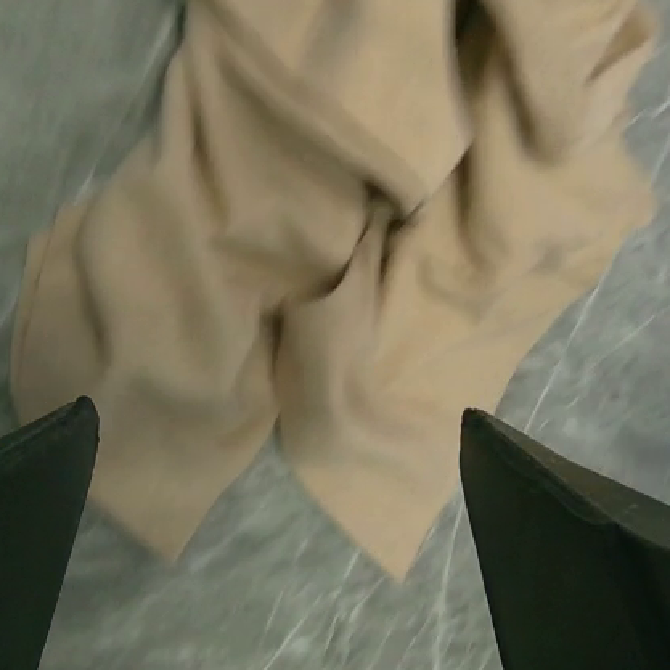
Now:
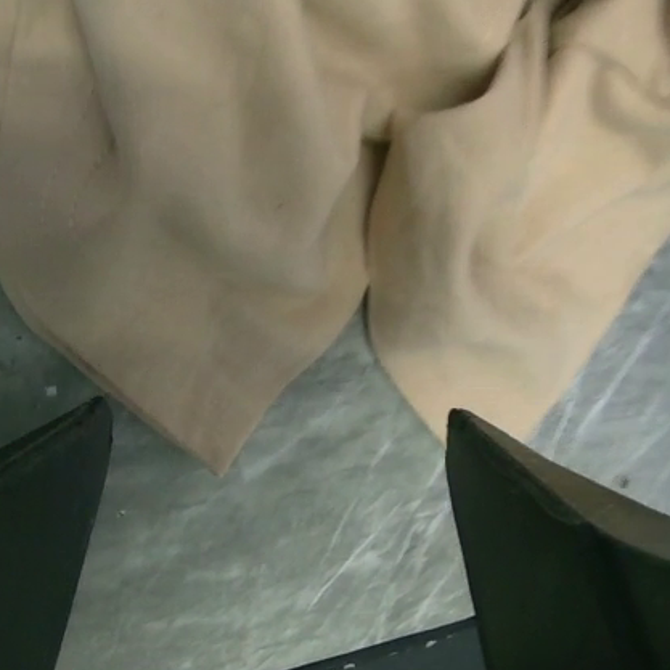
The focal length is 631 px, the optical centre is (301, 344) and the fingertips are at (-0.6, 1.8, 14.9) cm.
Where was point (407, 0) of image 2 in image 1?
[282, 239]
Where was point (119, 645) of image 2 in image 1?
out of view
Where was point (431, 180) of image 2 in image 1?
[307, 343]
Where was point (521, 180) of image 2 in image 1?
[373, 338]
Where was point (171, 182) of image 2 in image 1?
[136, 355]
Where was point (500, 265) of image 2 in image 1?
[370, 397]
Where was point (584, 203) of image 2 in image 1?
[427, 349]
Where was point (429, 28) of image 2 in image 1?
[298, 252]
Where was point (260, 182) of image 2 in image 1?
[193, 351]
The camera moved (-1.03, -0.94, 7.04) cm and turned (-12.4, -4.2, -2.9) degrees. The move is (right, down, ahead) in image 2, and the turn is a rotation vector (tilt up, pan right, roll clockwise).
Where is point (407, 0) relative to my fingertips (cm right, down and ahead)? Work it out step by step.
Match in image 1: (282, 239)
Lens distortion: small
With the camera's turn undone = (282, 239) rotated by (12.4, 4.2, 2.9) degrees = (338, 91)
Shift in y = 91 − 0 = 91 px
Pixels from centre = 91 − 344 = -253 px
Depth = (focal length × move down − pixels from centre × move ahead) ÷ shift = (631 × (-0.94) − (-253) × 7.04) ÷ 91 = (-593.14 − (-1781.12)) ÷ 91 = 1187.98 ÷ 91 = 13.1 cm
Right of the camera = (x − centre x) × depth ÷ focal length = (407 − 301) × 13.1 ÷ 631 = 2.2 cm
Down from the camera = (y − centre y) × depth ÷ focal length = (0 − 344) × 13.1 ÷ 631 = -7.1 cm
Offset = (right, down, depth) − fingertips = (2.2, -7.1, 13.1) − (-0.6, 1.8, 14.9) = (2.8, -8.9, -1.8) cm
Between the fingers? no
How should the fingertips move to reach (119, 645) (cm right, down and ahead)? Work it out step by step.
Match in image 1: out of view, so can't triangulate
Depth ≈ 19.2 cm
Right of the camera = (x − centre x) × depth ÷ focal length = (119 − 301) × 19.2 ÷ 631 = -5.5 cm
Down from the camera = (y − centre y) × depth ÷ focal length = (645 − 344) × 19.2 ÷ 631 = 9.2 cm
Offset = (right, down, depth) − fingertips = (-5.5, 9.2, 19.2) − (-0.6, 1.8, 14.9) = (-4.9, 7.4, 4.3) cm
Between the fingers? no
